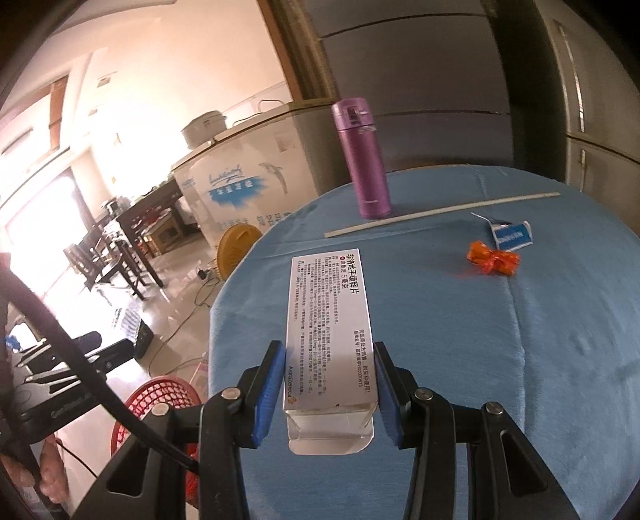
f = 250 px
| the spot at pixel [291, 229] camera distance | 512 millimeters |
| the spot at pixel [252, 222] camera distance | 1368 millimeters |
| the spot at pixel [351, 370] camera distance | 108 millimeters |
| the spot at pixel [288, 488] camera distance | 147 millimeters |
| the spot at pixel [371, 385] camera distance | 101 millimeters |
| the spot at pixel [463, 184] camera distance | 485 millimeters |
